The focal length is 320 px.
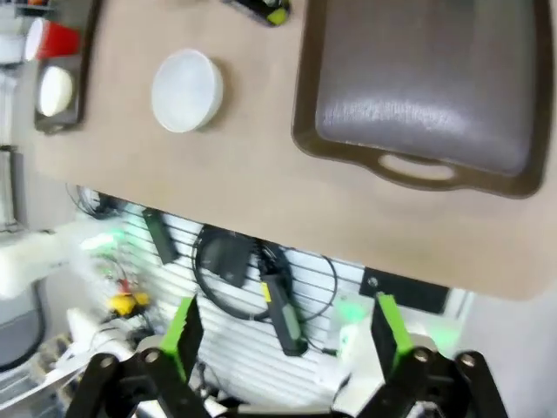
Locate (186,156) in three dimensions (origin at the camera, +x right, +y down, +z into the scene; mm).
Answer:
(-139, -90, 457)

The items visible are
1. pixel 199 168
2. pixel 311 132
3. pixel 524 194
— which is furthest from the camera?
pixel 199 168

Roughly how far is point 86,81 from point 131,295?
1.803ft

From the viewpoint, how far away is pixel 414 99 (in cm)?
30.4

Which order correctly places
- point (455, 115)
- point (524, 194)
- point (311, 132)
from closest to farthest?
point (524, 194) → point (455, 115) → point (311, 132)

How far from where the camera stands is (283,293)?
1.861ft

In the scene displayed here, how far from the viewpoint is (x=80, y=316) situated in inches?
36.65

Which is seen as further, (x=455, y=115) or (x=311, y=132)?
(x=311, y=132)

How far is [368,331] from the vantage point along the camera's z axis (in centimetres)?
48.7

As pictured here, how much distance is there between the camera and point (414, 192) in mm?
332

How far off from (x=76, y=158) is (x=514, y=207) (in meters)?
0.796

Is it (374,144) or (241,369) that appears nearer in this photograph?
(374,144)

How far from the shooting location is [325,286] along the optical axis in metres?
0.568

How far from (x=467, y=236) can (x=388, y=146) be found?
0.452ft

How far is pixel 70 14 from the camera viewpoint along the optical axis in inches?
21.55

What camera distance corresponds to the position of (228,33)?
386 mm

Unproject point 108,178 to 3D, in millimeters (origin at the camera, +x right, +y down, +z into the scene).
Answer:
(-335, -74, 555)

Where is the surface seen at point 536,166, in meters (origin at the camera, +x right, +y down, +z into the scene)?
(0.271, -0.052, 0.250)

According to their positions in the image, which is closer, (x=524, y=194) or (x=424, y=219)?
(x=524, y=194)

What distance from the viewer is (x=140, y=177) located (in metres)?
0.510

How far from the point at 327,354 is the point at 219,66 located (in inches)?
20.19

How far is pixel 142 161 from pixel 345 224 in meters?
0.354

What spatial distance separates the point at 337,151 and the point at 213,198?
0.650ft
